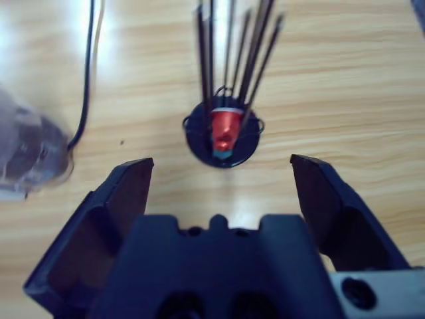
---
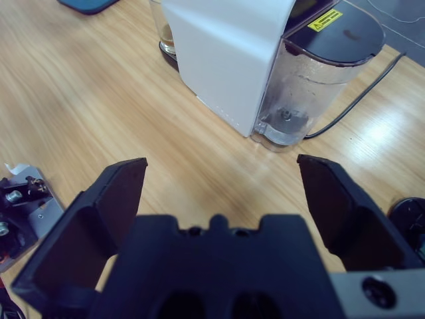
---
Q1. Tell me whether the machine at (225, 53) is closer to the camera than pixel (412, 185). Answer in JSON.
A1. {"value": true}

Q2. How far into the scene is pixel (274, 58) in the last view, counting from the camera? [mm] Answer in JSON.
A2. {"value_mm": 196}

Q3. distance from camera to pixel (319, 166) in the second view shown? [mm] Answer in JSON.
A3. {"value_mm": 98}

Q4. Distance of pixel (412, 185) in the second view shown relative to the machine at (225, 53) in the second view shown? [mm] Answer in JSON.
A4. {"value_mm": 344}

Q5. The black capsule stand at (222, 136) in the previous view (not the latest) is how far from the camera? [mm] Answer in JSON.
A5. {"value_mm": 200}

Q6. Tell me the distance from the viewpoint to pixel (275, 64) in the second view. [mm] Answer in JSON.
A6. {"value_mm": 201}

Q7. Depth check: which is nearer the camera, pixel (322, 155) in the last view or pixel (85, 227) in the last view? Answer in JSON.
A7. {"value": "pixel (85, 227) in the last view"}

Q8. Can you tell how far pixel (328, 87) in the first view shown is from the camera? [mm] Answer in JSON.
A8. {"value_mm": 321}

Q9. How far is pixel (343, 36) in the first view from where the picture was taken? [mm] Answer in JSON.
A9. {"value_mm": 340}

